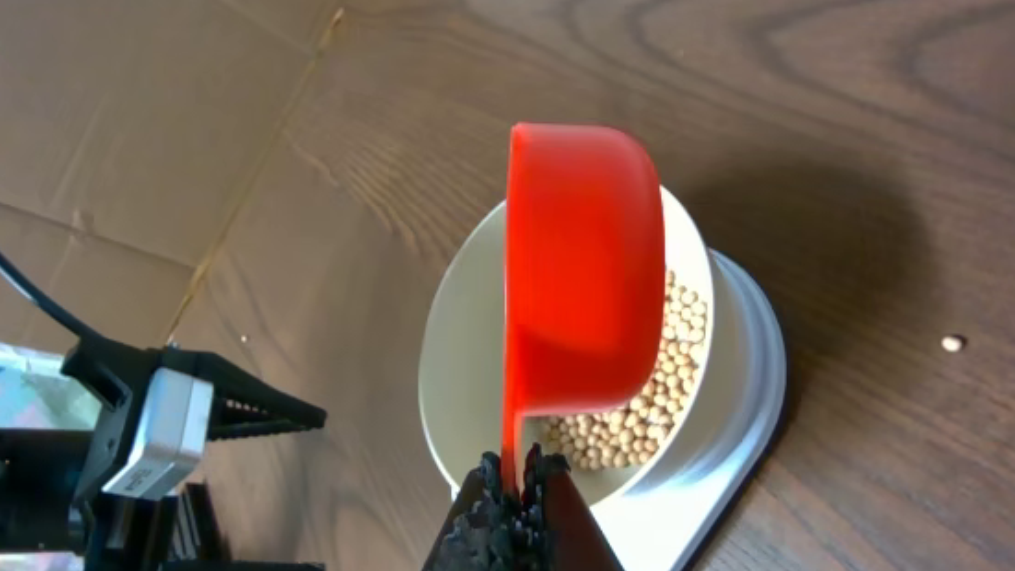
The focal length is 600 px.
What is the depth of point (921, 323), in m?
0.260
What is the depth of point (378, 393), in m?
0.524
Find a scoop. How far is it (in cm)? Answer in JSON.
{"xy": [583, 286], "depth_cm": 9.5}
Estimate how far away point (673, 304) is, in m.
0.298
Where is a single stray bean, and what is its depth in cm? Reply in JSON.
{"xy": [953, 345], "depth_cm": 24.9}
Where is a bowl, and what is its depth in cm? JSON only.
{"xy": [448, 339], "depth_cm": 33.1}
